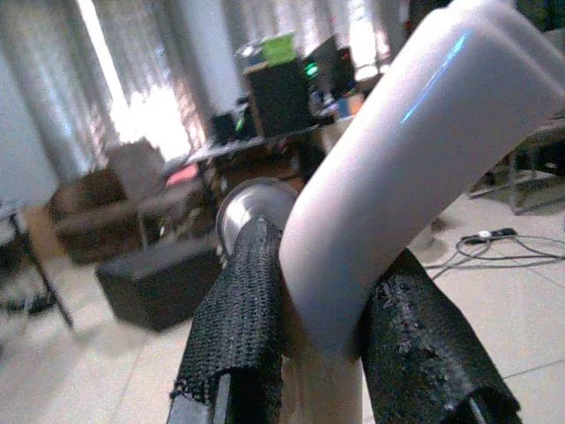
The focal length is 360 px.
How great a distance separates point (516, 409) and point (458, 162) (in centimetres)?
4.1

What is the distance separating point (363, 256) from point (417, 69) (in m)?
0.035

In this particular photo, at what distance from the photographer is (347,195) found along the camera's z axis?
6.5 cm

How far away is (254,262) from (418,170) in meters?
0.035

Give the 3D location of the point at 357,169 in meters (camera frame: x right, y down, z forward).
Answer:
(0.014, -0.007, 0.065)

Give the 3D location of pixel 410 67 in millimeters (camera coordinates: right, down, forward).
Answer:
(23, -25, 63)

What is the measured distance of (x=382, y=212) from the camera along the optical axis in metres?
0.065

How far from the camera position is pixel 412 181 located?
63 mm

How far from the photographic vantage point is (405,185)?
6.3cm

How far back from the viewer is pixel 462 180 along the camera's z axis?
6.5 centimetres

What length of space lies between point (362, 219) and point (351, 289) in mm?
14

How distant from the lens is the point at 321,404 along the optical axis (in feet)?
0.269

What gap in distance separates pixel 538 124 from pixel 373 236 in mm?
36

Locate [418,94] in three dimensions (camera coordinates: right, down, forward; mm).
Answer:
(24, -20, 62)

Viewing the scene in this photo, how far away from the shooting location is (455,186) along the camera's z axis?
65mm

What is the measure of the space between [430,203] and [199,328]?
4.6 cm

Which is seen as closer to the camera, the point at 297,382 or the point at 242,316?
the point at 242,316

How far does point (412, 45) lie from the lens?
66 millimetres

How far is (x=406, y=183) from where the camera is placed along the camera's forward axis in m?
0.063
